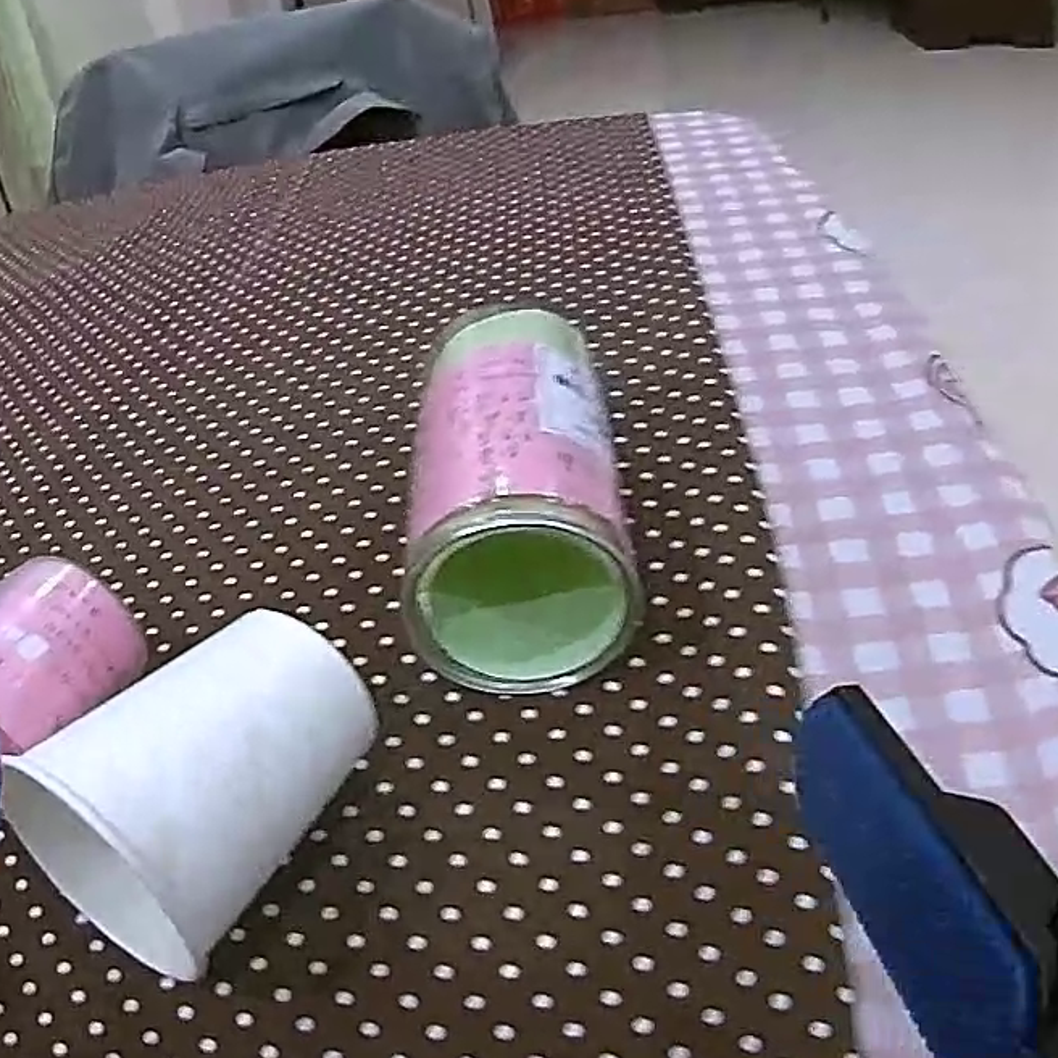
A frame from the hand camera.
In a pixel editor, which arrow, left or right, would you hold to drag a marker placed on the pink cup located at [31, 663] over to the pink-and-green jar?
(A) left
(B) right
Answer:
B
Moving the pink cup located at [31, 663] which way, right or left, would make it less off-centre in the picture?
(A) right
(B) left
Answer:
A
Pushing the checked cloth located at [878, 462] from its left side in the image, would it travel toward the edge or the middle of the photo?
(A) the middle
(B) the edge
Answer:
B
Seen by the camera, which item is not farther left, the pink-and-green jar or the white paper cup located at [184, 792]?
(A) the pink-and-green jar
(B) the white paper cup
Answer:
A
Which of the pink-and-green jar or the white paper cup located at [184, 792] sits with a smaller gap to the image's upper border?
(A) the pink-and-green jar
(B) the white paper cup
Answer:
A
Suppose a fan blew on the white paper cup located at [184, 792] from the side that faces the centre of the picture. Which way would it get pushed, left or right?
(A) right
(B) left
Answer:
B
